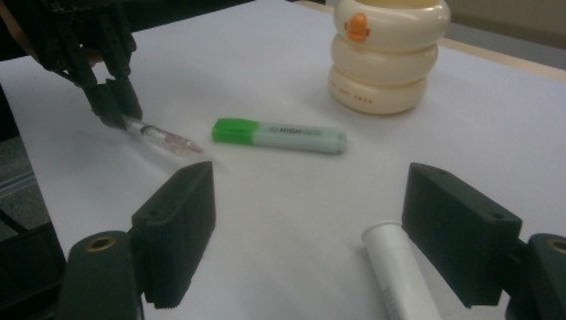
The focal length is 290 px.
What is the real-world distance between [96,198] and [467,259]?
0.24 m

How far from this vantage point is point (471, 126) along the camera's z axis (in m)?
0.29

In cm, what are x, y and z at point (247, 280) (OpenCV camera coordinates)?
(-2.1, 7.3, 17.5)

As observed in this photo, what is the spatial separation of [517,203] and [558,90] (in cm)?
22.0

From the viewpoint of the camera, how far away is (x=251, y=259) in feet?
0.61

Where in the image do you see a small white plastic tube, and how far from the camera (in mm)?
(393,271), 155 mm

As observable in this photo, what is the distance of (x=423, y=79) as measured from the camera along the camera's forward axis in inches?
11.24

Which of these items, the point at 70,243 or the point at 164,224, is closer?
the point at 164,224

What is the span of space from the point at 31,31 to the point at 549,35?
1832 mm

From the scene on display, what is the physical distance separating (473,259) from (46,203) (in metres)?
0.27

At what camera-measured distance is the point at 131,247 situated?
6.4 centimetres

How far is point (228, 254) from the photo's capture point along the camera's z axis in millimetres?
188

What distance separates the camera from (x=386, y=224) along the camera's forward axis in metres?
0.17

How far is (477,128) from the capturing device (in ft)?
0.93

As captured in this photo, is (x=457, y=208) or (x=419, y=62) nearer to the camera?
(x=457, y=208)

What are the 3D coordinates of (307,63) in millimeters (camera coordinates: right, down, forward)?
(34, -130, 391)

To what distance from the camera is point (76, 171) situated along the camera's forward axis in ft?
0.80

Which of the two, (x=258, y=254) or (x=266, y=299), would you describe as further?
(x=258, y=254)
